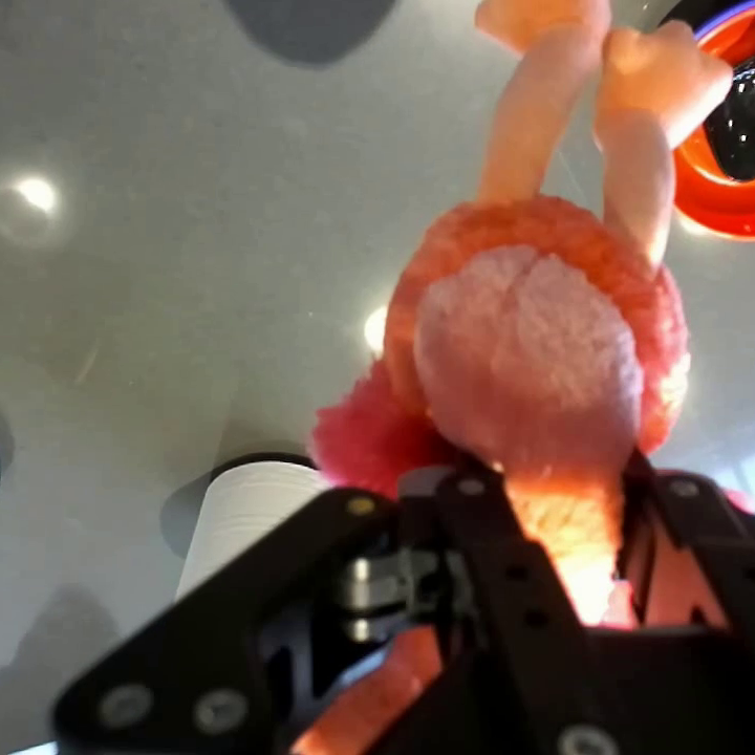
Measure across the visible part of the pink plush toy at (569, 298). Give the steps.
Physical size ≈ 5.9 cm
Endpoints: (420, 246), (686, 340)
Size in the image = sqrt((686 - 420)^2 + (340 - 246)^2) = 282 px
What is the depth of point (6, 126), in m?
0.521
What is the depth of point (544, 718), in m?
0.071
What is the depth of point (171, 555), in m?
0.840
